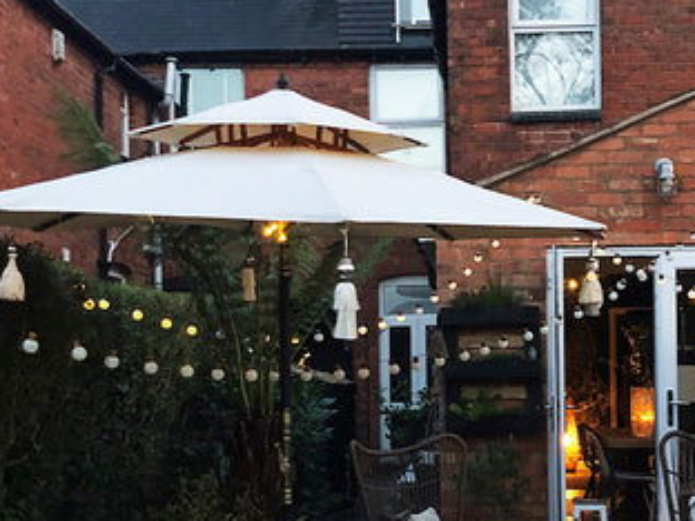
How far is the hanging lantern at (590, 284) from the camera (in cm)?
536.3
